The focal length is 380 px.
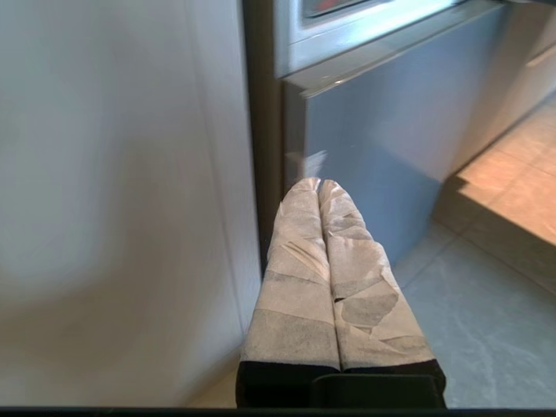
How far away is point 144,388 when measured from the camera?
0.775 meters

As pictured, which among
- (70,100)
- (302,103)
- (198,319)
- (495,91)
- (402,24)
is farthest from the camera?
(495,91)

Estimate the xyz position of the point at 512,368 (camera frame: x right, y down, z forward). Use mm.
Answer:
(627, 431, 1014)

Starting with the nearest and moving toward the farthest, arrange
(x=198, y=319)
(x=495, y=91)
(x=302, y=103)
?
1. (x=302, y=103)
2. (x=198, y=319)
3. (x=495, y=91)

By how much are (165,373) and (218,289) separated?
227 millimetres

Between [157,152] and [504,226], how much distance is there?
4.308 ft

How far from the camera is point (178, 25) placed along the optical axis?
40.3cm

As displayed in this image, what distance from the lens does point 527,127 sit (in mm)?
1781

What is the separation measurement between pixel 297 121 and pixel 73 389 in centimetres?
56.1

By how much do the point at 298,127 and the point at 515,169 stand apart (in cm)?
140.9

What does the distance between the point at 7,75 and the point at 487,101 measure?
1.304 metres

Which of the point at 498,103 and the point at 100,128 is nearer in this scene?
the point at 100,128

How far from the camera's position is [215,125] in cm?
51.4

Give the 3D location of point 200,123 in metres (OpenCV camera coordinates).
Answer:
(-0.102, -0.110, 0.496)

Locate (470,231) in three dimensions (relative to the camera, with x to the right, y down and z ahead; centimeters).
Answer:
(67.9, 8.0, 134.8)

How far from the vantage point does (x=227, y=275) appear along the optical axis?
747mm

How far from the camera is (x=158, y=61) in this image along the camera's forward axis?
1.349ft

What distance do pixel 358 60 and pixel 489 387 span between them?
2.985ft

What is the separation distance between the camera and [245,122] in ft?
1.803

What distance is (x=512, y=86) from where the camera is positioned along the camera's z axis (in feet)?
4.393

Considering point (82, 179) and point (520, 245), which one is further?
point (520, 245)

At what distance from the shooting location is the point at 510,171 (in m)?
1.567

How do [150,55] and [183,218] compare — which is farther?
[183,218]
